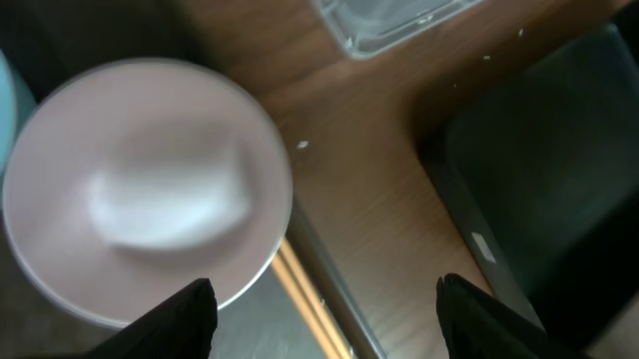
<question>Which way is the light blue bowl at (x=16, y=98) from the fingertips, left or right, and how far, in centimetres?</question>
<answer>left 13.3</answer>
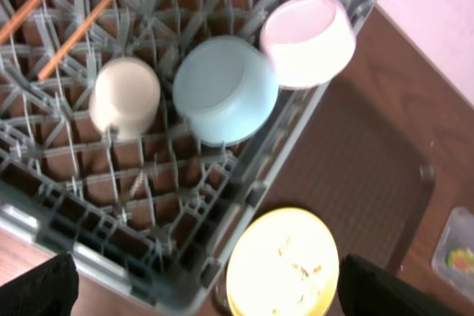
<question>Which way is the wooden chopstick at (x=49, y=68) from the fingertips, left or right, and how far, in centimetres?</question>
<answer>left 16.9</answer>
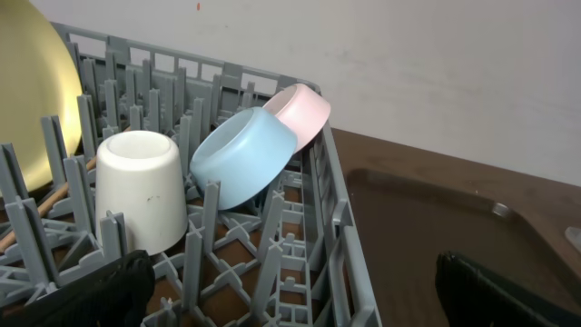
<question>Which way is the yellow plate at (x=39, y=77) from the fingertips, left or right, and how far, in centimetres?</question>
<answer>left 28.2</answer>
